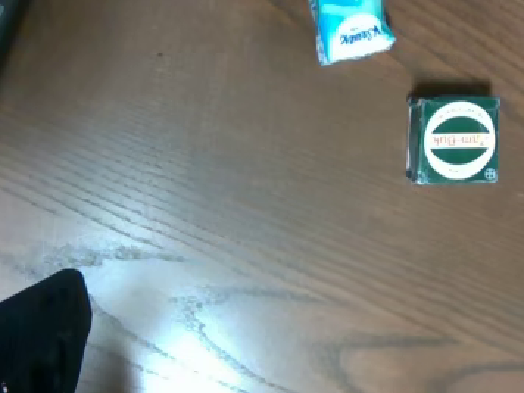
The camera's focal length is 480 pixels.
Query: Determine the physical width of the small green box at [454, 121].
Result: 6.7cm
